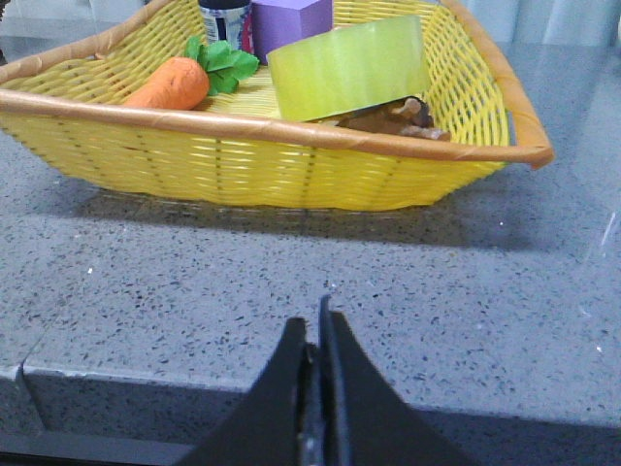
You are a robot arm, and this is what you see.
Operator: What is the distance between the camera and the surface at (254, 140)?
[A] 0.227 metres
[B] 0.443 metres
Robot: A
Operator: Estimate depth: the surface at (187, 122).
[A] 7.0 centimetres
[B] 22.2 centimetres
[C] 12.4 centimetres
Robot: B
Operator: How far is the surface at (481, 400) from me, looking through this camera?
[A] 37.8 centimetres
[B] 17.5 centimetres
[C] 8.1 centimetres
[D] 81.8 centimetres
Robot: B
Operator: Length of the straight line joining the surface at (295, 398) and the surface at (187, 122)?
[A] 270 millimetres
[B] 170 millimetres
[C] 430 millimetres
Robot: B
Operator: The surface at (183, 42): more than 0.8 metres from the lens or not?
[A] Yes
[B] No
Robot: B
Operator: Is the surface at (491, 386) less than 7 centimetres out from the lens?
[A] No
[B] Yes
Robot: A
